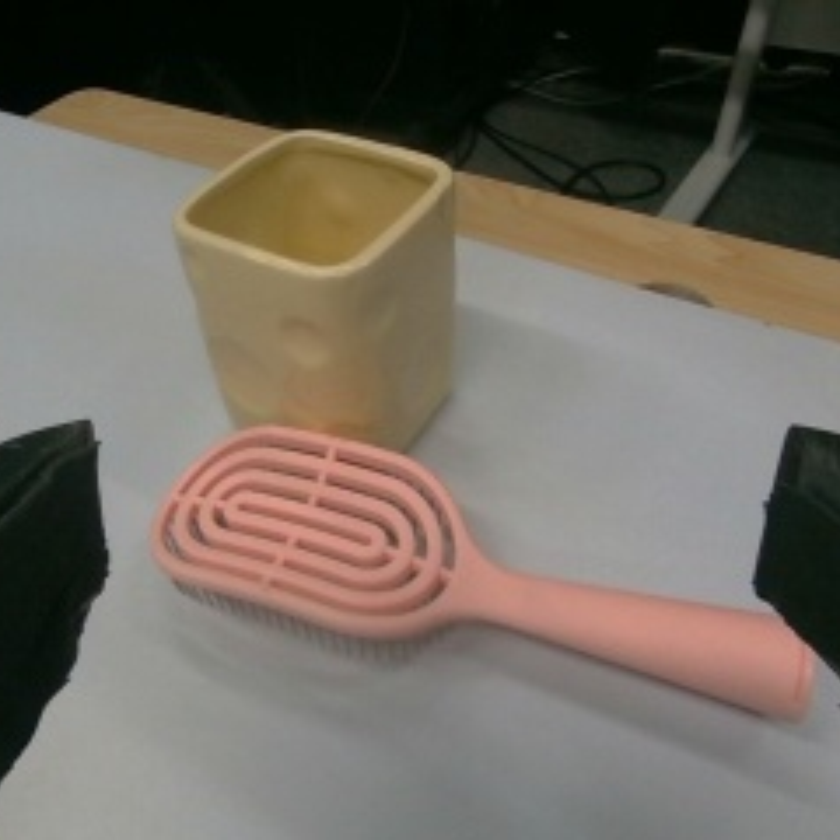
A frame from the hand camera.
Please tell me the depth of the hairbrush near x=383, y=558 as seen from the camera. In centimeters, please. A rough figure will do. The camera is 26 cm from the hairbrush near x=383, y=558.
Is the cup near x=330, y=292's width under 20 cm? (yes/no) Yes.
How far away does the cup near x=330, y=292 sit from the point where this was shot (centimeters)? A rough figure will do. Its depth is about 24 cm.
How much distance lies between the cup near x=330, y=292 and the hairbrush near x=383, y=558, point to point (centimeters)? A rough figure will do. I'd say 9 cm.
